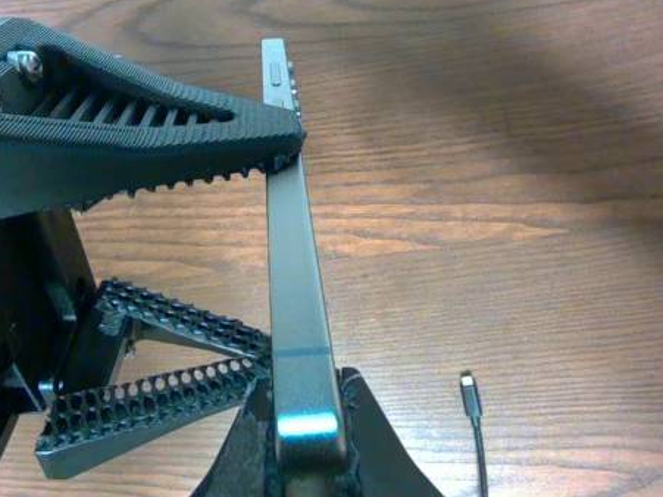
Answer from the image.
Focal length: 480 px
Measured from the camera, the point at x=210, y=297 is 15.9 inches away.
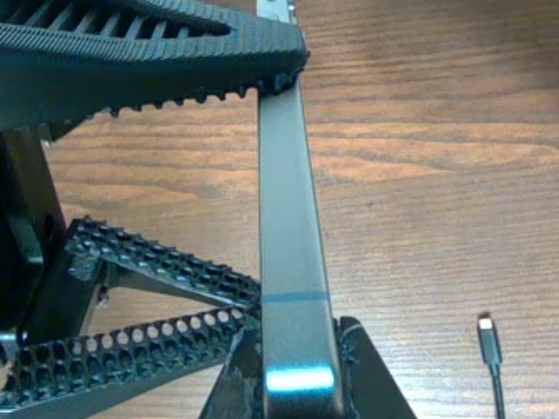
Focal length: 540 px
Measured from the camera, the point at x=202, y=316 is 5.9 inches away.
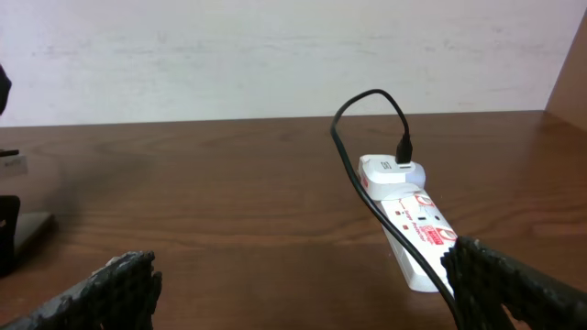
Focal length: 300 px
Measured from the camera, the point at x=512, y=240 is 12.7 inches away.
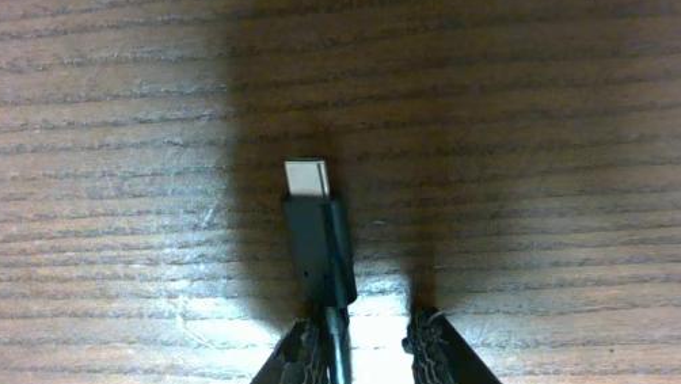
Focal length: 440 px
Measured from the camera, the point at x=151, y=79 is 3.2 inches away.
